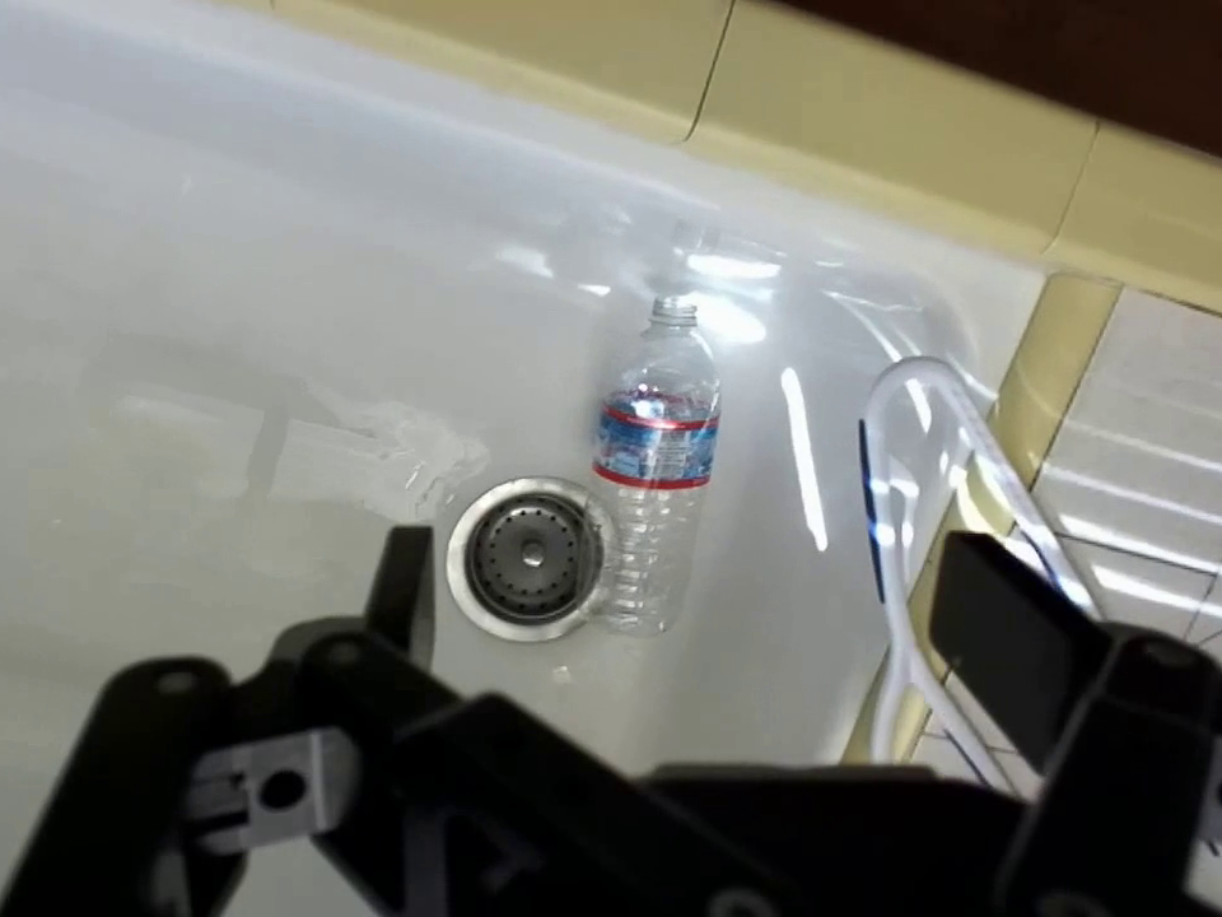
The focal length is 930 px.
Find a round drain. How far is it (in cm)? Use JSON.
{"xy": [527, 536], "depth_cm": 60.7}
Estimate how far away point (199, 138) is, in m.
0.498
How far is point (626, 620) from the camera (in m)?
0.574
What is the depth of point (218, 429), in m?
0.554
